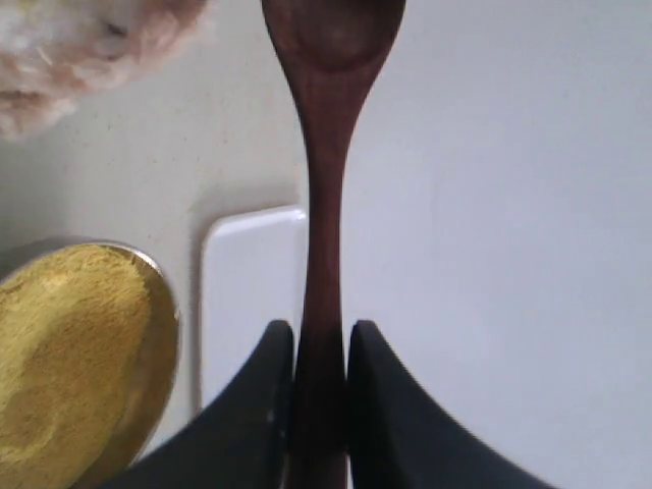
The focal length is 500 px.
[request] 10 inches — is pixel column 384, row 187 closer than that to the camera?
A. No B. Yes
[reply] A
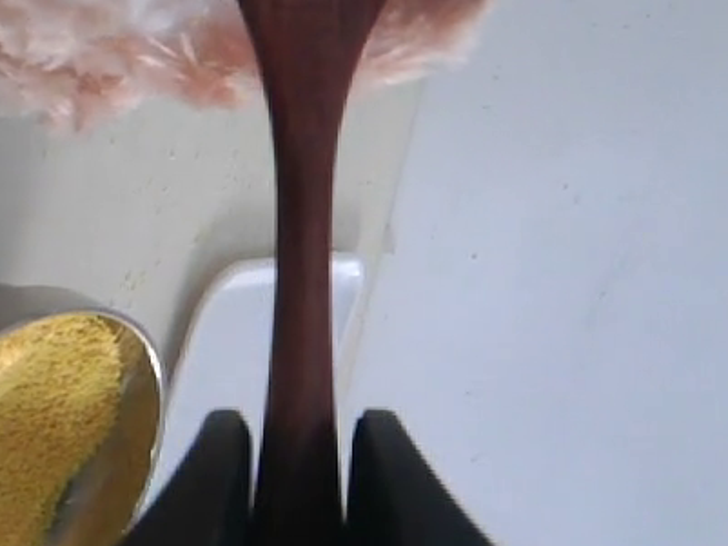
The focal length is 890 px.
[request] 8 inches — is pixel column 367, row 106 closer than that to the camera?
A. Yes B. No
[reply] B
